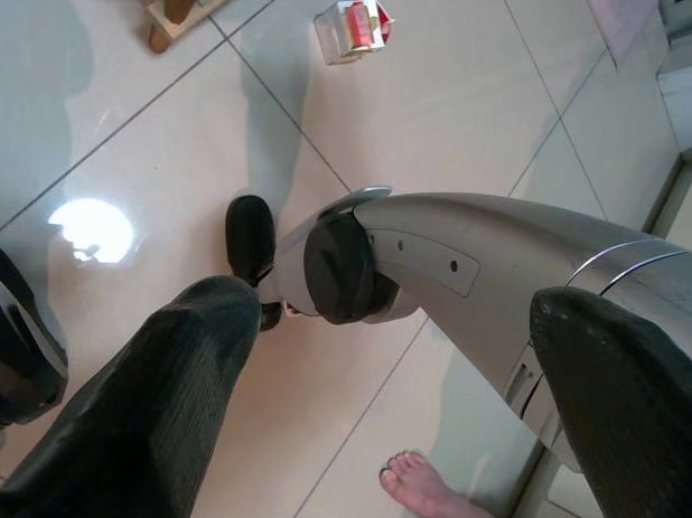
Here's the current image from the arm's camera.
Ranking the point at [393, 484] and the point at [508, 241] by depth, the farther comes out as the point at [393, 484].
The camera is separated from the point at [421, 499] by 85cm.
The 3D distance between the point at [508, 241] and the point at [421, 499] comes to 80cm.
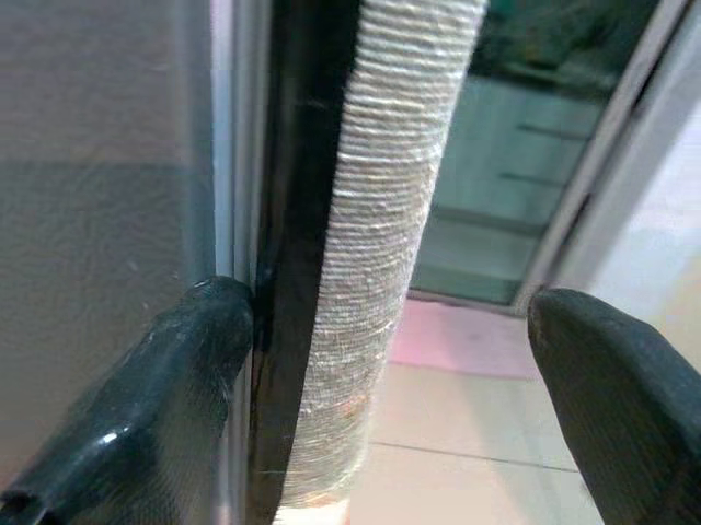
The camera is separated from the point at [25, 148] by 8cm.
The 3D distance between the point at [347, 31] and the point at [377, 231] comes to 4cm.
